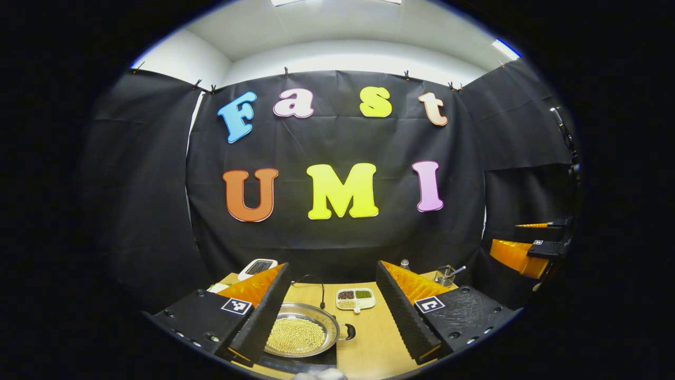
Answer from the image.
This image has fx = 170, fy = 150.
Estimate how far from the lens pixel [344, 269] is. I need it in cm. 76.6 cm.
Please report the distance between the lens and pixel [390, 253]. I need it in cm. 77.6 cm.
pixel [209, 251] further than 35 cm from cam
Return a boolean. True
pixel [278, 124] further than 200 cm from cam
Return a boolean. False
